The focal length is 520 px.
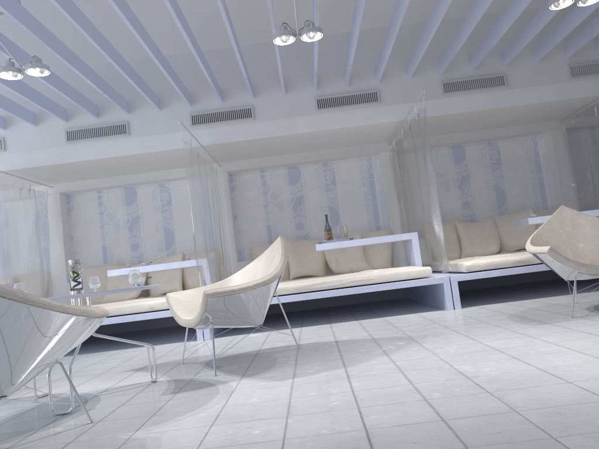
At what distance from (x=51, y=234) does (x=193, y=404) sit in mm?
5285

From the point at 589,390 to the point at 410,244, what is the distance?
12.4 ft

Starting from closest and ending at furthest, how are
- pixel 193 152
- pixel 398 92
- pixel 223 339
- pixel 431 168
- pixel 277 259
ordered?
pixel 277 259 → pixel 223 339 → pixel 431 168 → pixel 193 152 → pixel 398 92

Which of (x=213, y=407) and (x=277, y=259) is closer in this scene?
(x=213, y=407)

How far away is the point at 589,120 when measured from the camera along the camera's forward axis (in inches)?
236

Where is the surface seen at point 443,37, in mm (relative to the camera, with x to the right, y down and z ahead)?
(1597, -2085, 5770)

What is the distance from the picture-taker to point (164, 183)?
273 inches

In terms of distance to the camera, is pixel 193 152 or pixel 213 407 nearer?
pixel 213 407

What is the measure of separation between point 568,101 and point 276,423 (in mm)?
5442

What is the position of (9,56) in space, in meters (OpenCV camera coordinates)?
(-2.28, -1.32, 4.08)

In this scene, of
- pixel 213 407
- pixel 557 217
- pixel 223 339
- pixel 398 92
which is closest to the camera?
pixel 213 407

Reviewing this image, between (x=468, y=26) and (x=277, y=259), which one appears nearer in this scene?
(x=277, y=259)

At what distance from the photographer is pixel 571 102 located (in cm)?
585

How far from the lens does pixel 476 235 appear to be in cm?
638

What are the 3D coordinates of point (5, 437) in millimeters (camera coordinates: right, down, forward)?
(-1176, 853, 2075)

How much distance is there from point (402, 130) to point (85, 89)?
3.59 m

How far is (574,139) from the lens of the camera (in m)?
6.37

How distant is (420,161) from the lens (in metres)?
5.14

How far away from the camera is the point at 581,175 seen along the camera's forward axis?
6.32m

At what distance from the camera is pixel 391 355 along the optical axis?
279cm

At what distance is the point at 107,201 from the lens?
22.7 feet

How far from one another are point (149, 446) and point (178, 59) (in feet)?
16.1

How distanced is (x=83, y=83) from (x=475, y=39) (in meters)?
4.40
